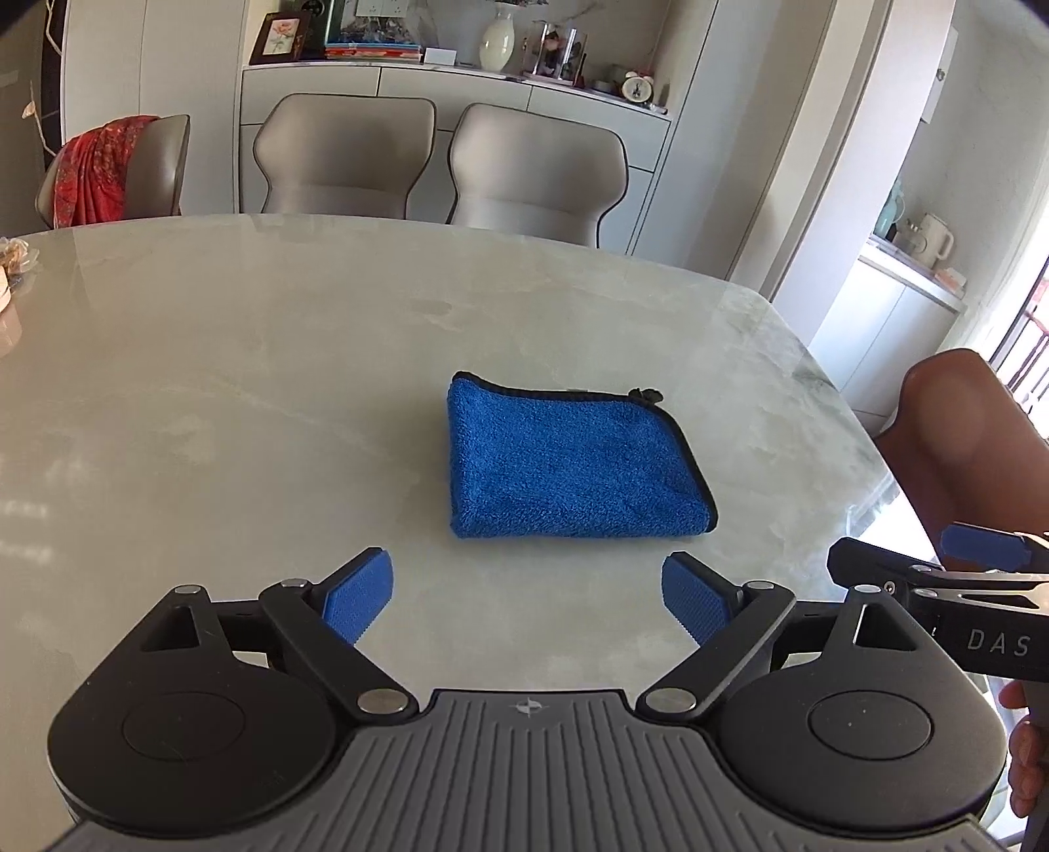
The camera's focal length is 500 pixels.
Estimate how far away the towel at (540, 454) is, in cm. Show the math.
True size: about 19.1 cm
Edges: (450, 455), (692, 454)
Size in the image = sqrt((692 - 450)^2 + (455 - 454)^2) = 242 px
Distance = focal length * true size / size in the image = 500 * 19.1 / 242 = 39.5 cm
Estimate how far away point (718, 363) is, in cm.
61.7
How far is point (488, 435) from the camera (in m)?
0.37
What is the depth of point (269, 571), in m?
0.31
